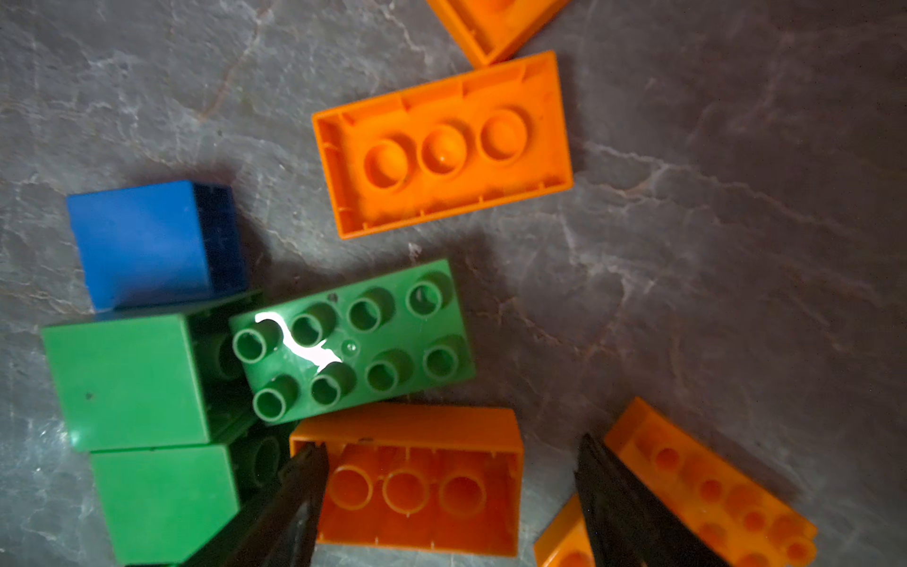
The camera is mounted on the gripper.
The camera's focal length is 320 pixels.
In the gripper's forward direction, the gap from the tips to the green lego at (x=360, y=343) measures 0.8 cm.
Straight-line range from the fingertips to the orange brick at (x=451, y=146): 8.4 cm.
With the gripper as reference, the green lego at (x=360, y=343) sits to the left.
To be aimed dead at the green lego at (x=360, y=343), I should move in my camera view up.
